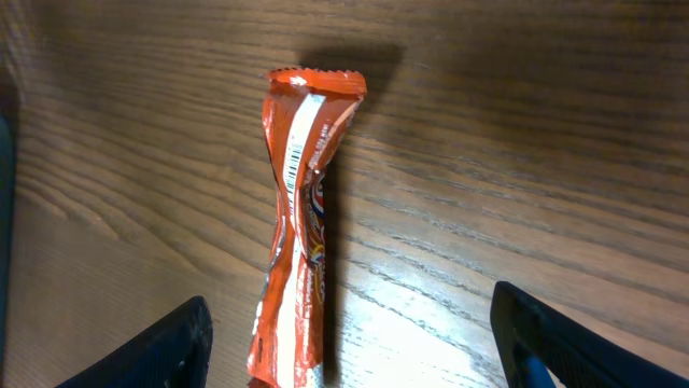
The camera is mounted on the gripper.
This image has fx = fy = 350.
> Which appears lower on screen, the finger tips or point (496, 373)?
Point (496, 373) is lower in the photo.
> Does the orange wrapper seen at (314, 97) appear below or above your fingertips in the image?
In the image, the orange wrapper seen at (314, 97) is above the fingertips.
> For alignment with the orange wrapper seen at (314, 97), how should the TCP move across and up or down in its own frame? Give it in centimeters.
The gripper should go 1.1 cm left and 4.7 cm up.
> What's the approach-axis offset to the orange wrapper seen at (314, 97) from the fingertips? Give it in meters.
About 0.074 m along the axis.
